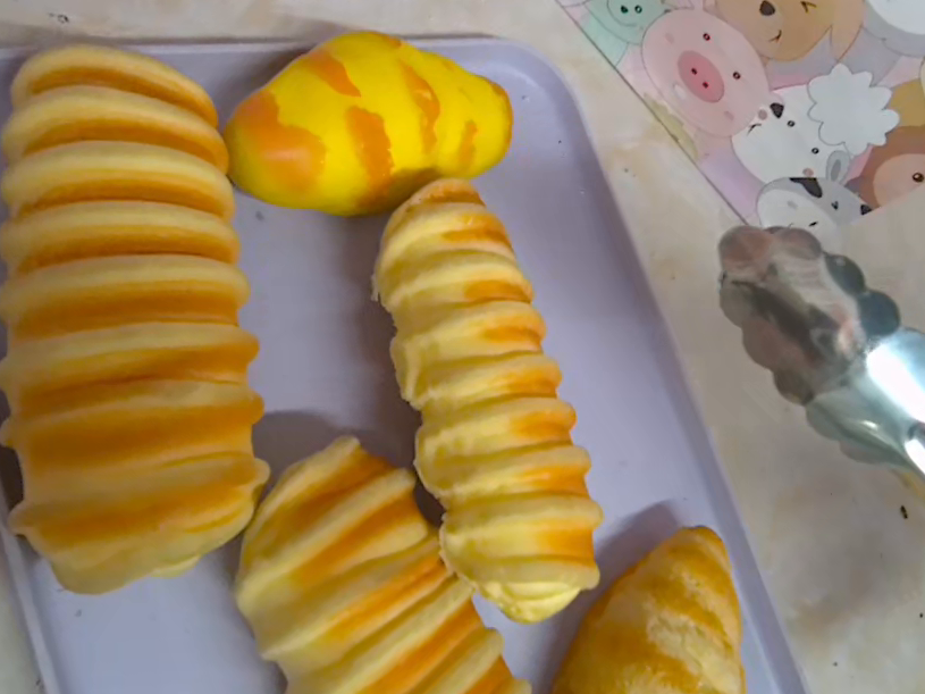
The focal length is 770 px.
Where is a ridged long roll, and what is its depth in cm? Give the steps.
Position in the image: (499, 459)
Edge pixels: (418, 192), (550, 614)
Size in pixels = sqrt((550 - 418)^2 + (614 - 192)^2) = 442 px
True size ≈ 13.7 cm
Distance = focal length * true size / size in pixels = 770 * 13.7 / 442 = 23.9 cm
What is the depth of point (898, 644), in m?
0.402
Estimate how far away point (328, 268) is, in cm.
28.4
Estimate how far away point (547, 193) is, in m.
0.354
